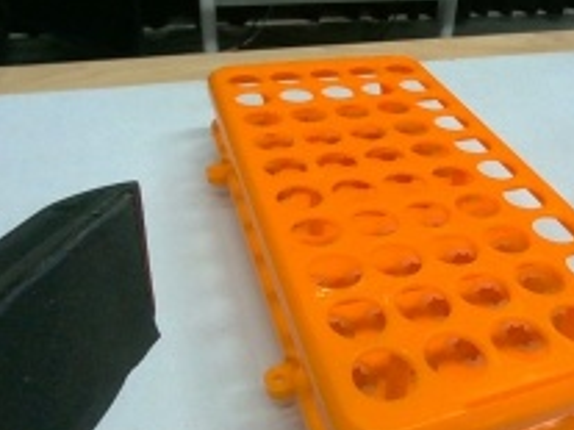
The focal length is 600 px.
1. What's the distance between the orange rack near [425, 267] and point [103, 234] in cm? Return JSON.
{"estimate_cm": 14.5}
2. Point [103, 234] is how far from the camera in cm? Return JSON.
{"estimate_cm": 8.2}
3. What distance is point [447, 223] from the camera at in cm? Return JSON.
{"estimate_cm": 22.7}
4. If I'm looking through this camera, how far away is the orange rack near [425, 267] in cm? Return JSON.
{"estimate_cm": 20.6}
5. Please estimate how far point [392, 45] lies from point [361, 126]. (Unit: cm) Return JSON.
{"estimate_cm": 30.0}
6. Please tell me the depth of point [361, 126] as seen from the camera. (Unit: cm) Return JSON.
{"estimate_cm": 28.8}
7. What depth does the camera see point [392, 45] at in cm? Return JSON.
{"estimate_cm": 55.6}
